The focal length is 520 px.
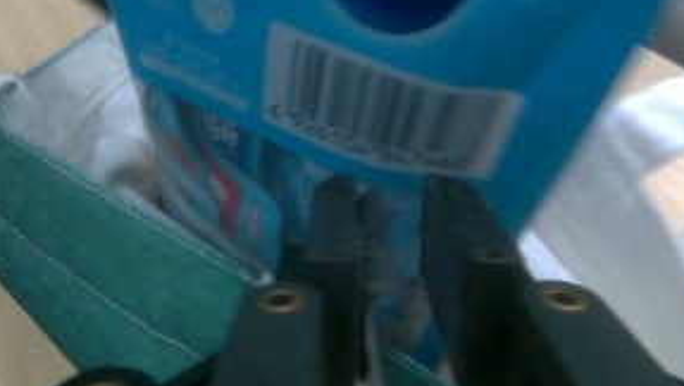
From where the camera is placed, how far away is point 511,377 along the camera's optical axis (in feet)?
0.252

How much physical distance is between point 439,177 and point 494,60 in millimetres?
27

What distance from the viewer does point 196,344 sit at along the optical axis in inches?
7.08

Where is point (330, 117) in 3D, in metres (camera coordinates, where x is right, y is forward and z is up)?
(-0.003, 0.124, 0.018)

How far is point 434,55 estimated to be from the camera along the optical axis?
0.111 m

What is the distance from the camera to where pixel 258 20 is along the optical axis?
0.126 m

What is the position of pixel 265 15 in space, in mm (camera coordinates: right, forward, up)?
(-18, 124, 43)

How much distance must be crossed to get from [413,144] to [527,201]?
3.0 cm

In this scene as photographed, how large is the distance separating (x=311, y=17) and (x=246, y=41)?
2.1 centimetres

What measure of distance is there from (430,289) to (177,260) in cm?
10.3

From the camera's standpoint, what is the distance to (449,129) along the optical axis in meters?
0.121

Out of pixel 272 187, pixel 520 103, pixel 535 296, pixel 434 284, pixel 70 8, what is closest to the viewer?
pixel 535 296

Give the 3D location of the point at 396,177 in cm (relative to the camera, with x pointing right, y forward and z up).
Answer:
(1.3, 12.3, 0.4)

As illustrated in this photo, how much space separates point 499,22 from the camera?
10.2 centimetres

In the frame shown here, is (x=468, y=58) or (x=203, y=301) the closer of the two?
(x=468, y=58)

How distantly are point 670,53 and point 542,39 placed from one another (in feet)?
6.633

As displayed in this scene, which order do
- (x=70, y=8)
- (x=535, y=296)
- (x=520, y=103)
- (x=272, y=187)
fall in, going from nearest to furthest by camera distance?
1. (x=535, y=296)
2. (x=520, y=103)
3. (x=272, y=187)
4. (x=70, y=8)

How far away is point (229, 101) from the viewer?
14.7 cm

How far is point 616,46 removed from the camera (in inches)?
3.83

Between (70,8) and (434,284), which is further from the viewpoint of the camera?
(70,8)

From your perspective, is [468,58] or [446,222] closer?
[446,222]

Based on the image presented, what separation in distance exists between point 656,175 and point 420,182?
30.0cm

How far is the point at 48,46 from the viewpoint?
0.379m
